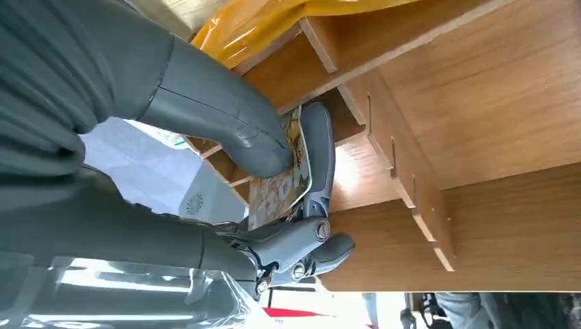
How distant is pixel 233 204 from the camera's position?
1242 millimetres

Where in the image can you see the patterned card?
(281, 184)

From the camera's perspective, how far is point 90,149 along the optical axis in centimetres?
195.9
